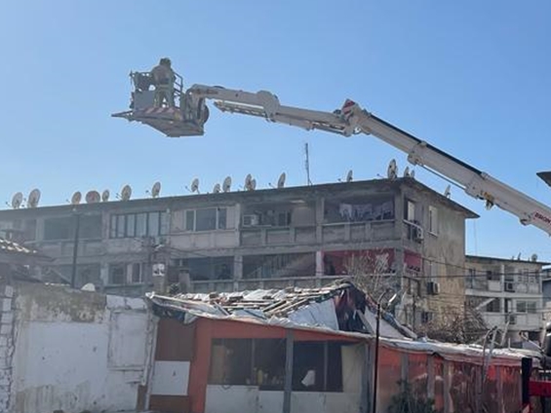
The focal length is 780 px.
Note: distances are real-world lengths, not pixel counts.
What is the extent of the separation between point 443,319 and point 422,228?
213 inches

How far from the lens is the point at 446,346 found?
58.0ft

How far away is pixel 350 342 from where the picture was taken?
46.7ft

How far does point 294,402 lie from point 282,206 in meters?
32.0

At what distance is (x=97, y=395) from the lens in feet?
45.5

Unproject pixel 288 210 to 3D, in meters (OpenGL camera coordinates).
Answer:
(0.78, -0.29, -46.00)

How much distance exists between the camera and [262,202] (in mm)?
46713

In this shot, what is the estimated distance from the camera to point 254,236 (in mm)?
46497

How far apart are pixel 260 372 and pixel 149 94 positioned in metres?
5.80

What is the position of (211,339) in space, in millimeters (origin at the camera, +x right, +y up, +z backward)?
(-1216, -2553, -15137)

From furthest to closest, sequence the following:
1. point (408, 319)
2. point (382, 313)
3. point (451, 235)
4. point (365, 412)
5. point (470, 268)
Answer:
point (470, 268)
point (451, 235)
point (408, 319)
point (382, 313)
point (365, 412)

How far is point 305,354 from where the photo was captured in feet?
47.7

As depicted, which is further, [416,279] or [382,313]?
[416,279]

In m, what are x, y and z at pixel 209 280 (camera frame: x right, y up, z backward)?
(-3.88, -4.43, -47.52)

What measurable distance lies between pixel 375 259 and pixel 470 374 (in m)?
23.1

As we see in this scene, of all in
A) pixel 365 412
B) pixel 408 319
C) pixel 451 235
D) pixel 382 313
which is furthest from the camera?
pixel 451 235

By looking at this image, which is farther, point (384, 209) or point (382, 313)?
point (384, 209)

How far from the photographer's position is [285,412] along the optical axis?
14216 millimetres

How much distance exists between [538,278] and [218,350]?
2450 inches

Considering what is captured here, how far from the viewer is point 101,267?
170 ft

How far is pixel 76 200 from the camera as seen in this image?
53963mm

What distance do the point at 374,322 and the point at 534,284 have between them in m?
59.6

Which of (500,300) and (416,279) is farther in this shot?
(500,300)
